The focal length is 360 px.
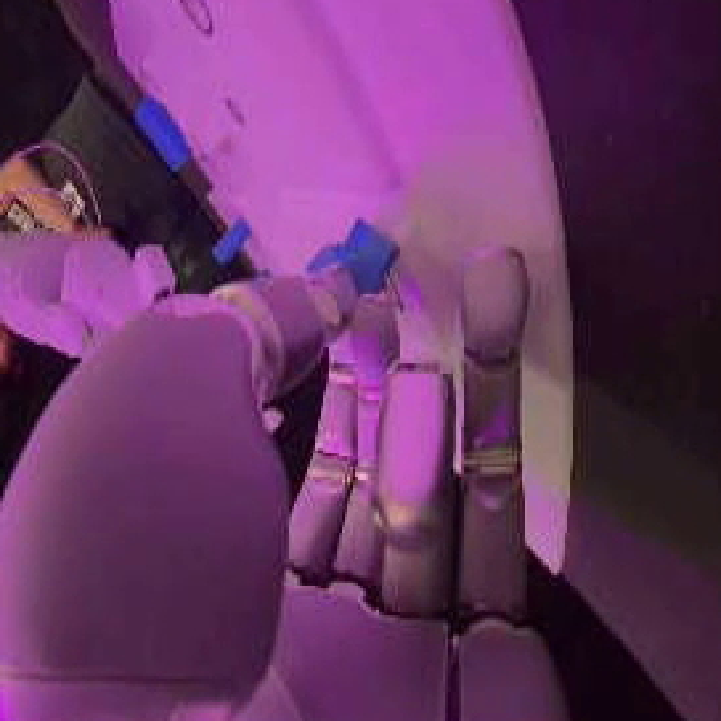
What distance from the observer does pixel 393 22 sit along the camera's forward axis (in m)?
0.079

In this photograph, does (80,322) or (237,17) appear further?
(80,322)

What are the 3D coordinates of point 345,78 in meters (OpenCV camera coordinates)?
(-0.001, -0.070, 0.100)

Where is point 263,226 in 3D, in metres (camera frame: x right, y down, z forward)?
(-0.074, -0.086, 0.272)

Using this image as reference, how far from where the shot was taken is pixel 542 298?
0.354 ft

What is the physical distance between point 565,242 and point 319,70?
0.082 meters

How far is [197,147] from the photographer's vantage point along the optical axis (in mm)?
210

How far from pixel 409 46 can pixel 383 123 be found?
0.029m

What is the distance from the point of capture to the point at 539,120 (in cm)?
7.7

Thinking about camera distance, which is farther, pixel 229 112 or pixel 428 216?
pixel 229 112

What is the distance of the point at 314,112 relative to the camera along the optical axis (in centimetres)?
11.7

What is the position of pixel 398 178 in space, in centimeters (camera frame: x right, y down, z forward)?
(1.5, -5.0, 12.1)

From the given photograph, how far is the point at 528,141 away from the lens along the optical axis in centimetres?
7.9

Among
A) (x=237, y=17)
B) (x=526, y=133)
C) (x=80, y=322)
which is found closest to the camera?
(x=526, y=133)

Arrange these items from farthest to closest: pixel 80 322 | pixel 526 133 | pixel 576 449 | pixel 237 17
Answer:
pixel 80 322 > pixel 576 449 > pixel 237 17 > pixel 526 133

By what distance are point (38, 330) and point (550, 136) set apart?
46.1 cm

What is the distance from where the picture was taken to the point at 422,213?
0.412 ft

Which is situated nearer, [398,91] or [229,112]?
[398,91]

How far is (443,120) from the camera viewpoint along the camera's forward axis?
0.303ft

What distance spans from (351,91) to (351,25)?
18 millimetres

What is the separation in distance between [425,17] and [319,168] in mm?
79

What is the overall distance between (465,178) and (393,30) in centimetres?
3.9

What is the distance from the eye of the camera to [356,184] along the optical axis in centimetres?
13.0
